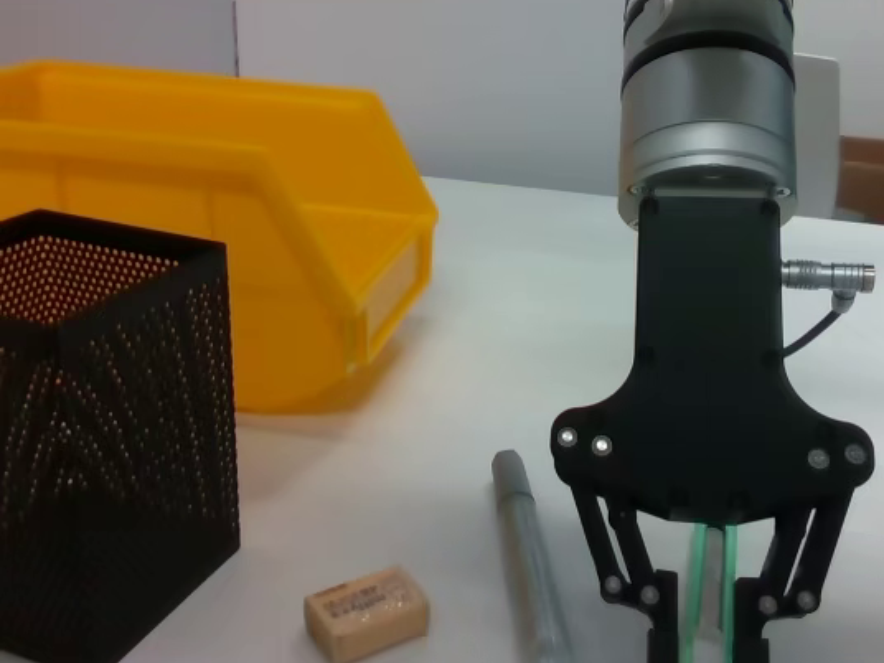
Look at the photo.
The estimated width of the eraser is 0.9 in.
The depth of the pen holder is 10.6 in.
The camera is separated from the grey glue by 12.8 in.
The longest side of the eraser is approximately 1.4 in.
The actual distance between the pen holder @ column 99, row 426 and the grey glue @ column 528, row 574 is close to 5.5 in.
